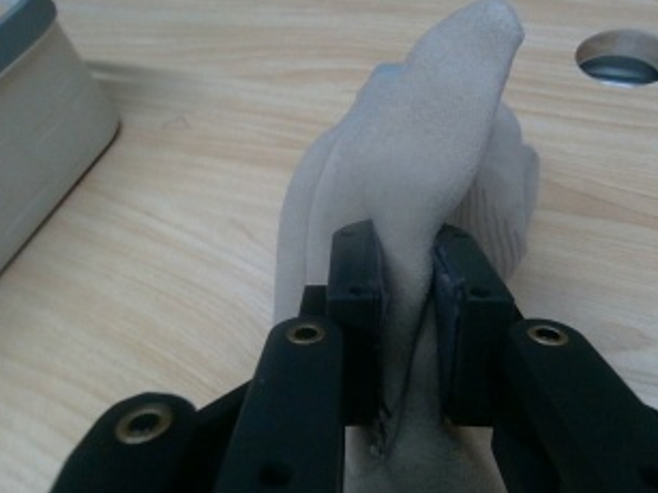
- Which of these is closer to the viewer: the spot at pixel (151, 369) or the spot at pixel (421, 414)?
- That would be the spot at pixel (421, 414).
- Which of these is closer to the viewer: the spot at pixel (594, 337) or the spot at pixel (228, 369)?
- That would be the spot at pixel (594, 337).
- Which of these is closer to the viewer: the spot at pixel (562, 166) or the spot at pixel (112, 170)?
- That would be the spot at pixel (562, 166).
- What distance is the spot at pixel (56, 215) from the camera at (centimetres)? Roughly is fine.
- I'd estimate 27cm.
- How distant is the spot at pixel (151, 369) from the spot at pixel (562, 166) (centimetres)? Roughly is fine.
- About 21cm, straight-line.
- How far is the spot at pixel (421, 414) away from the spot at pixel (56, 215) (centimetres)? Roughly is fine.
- 25cm
